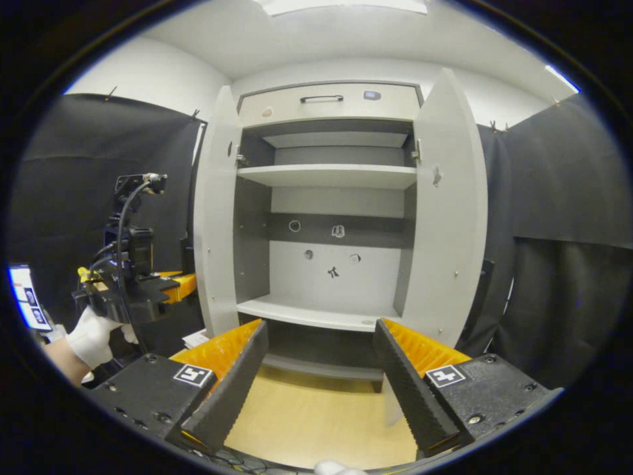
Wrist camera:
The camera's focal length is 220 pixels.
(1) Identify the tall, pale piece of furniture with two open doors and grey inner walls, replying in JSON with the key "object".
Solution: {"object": "cabinet"}
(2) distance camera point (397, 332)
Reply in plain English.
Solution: The depth is 11.8 cm.
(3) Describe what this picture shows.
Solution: A wide-angle view shows a gripper with orange and black jaws facing an open, nearly empty two-door cabinet, with a white-gloved hand beside another gripper device on the left and black curtains on both sides.
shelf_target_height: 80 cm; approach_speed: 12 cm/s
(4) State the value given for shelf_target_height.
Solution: The shelf_target_height is 80 cm.
